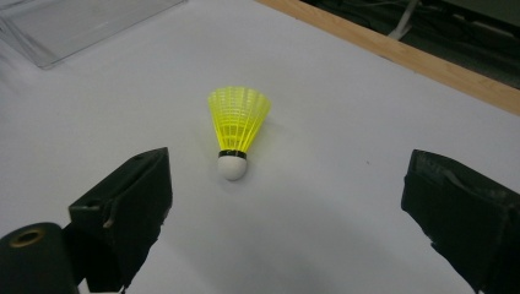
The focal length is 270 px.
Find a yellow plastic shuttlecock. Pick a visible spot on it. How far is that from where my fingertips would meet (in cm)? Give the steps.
Where the fingertips would meet: pixel (280, 162), depth ≈ 11.2 cm
Yellow plastic shuttlecock: pixel (239, 104), depth ≈ 24.5 cm
Forward = object depth - fingertip depth = 24.5 - 11.2 = 13.3 cm
Right of the fingertips ≈ -2.7 cm
Down from the fingertips ≈ -4.5 cm
Distance = sqrt(forward^2 + right^2 + down^2) = sqrt(13.3^2 + (-2.7)^2 + (-4.5)^2) = 14.3 cm
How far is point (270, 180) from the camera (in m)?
0.257
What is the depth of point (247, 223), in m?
0.232
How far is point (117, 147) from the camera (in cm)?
26.9
